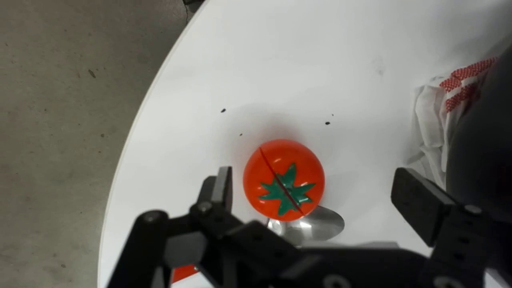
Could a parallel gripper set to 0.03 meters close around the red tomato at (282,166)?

no

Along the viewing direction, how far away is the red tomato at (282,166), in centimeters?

18.8 centimeters

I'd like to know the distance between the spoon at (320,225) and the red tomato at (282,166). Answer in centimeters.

7.0 centimeters

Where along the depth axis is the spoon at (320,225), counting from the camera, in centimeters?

22.7 centimeters

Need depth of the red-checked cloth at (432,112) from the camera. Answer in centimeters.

22.0 centimeters

